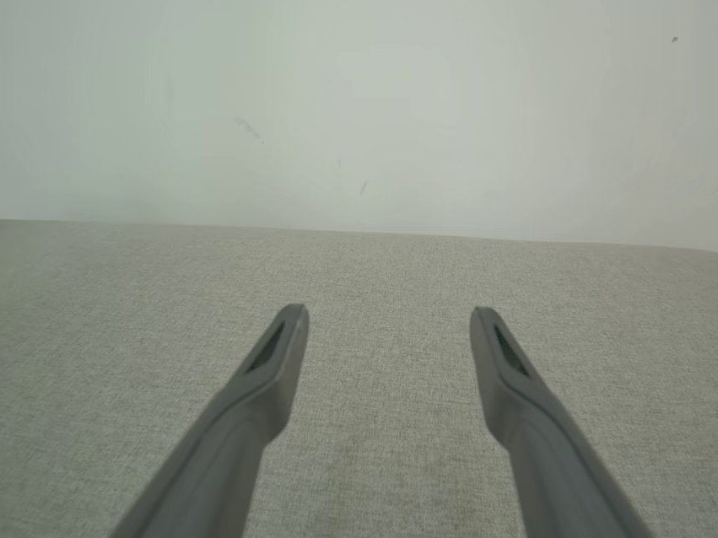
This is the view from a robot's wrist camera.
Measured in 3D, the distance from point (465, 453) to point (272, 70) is 50.8 centimetres.
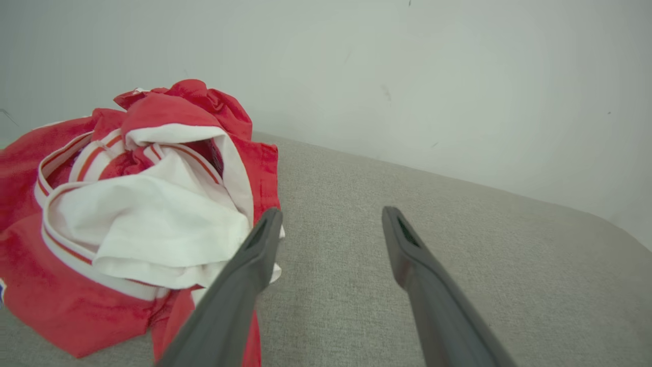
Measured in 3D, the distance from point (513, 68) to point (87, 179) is 68.4 centimetres.
